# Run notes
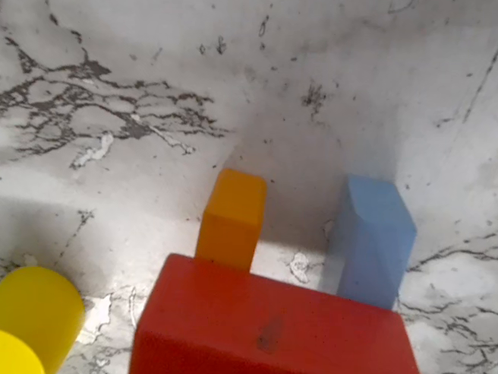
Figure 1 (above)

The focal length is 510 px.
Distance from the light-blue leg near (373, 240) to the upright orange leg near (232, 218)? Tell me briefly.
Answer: Just about 3.4 centimeters.
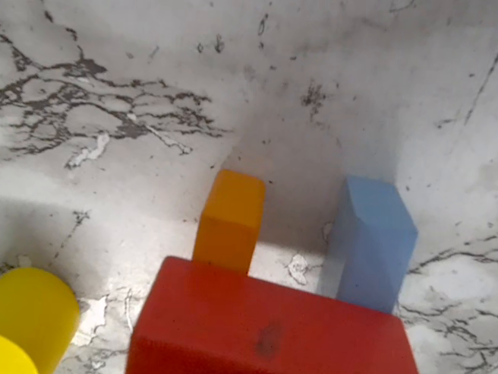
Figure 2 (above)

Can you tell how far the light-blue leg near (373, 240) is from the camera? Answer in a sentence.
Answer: I'd say 11.8 centimeters.
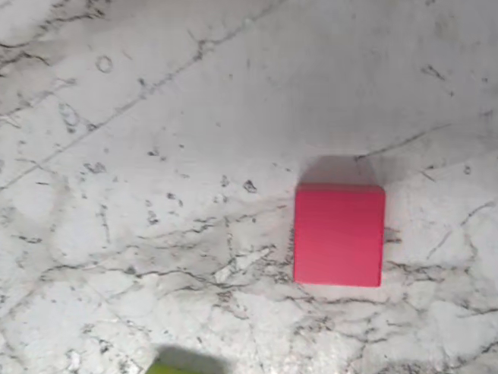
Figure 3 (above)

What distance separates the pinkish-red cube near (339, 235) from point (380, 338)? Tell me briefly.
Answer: ~4.5 centimeters
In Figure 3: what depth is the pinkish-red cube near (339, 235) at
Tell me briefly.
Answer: 16.6 centimeters or so.
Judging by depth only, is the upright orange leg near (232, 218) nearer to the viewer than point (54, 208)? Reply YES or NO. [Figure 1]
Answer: YES
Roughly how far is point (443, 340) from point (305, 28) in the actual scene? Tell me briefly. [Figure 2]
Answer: Just about 10.0 centimeters.
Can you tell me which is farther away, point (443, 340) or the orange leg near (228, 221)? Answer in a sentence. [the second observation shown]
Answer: Point (443, 340) is the more distant one.
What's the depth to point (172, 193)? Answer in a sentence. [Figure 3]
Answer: I'd estimate 18.7 centimeters.
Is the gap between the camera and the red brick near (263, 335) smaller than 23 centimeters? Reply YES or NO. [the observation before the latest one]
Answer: YES
